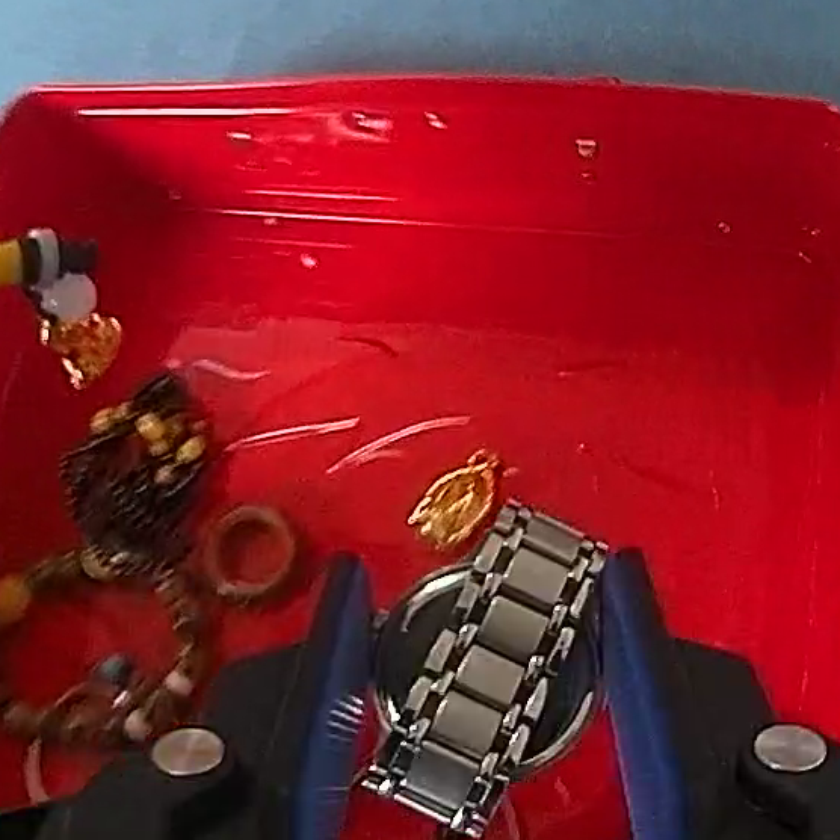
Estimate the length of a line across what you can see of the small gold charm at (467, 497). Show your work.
Real span: about 2.9 cm
Opposite edges: (423, 542), (502, 463)
Span in the image = sqrt((502 - 423)^2 + (542 - 463)^2) = 112 px
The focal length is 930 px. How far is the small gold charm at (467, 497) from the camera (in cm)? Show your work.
Distance = focal length * real span / span in the image = 930 * 2.9 / 112 = 24.1 cm
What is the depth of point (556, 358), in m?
0.257
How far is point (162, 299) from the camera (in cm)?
28.5
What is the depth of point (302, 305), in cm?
27.6
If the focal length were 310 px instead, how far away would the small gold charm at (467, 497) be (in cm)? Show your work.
Distance = focal length * real span / span in the image = 310 * 2.9 / 112 = 8.0 cm
